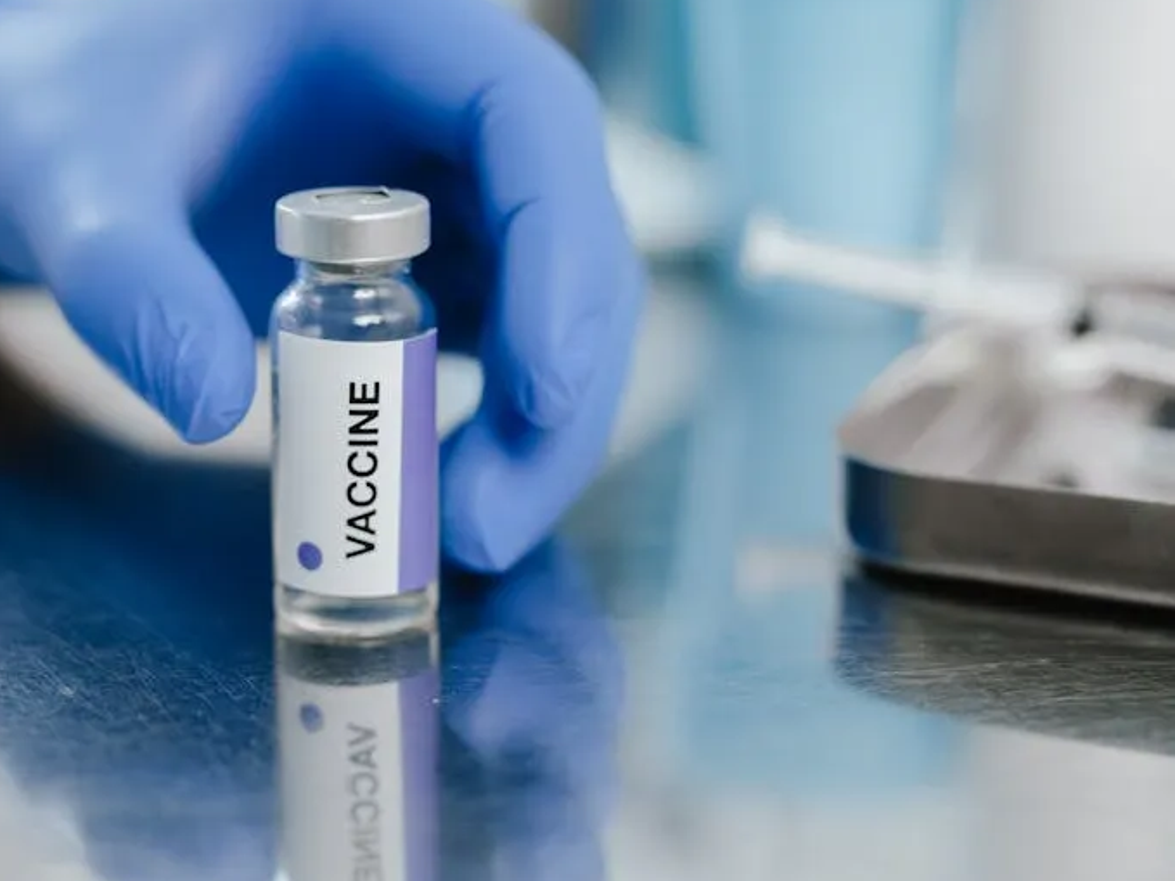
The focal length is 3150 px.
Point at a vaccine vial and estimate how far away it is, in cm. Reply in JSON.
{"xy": [353, 416], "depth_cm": 42.2}
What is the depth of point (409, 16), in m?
0.477
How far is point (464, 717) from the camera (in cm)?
41.8
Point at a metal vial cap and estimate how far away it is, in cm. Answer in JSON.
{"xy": [353, 225], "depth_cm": 41.3}
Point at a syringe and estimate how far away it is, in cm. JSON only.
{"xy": [907, 277], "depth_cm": 53.5}
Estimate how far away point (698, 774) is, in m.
0.405
